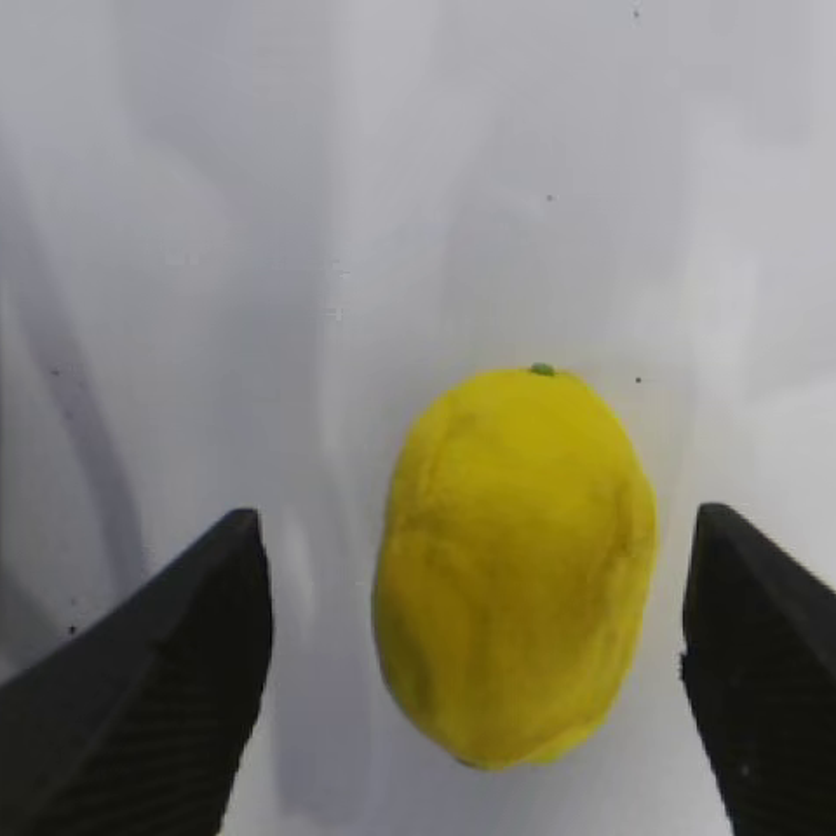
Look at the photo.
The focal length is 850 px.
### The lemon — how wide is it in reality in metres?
0.045

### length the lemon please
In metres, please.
0.067

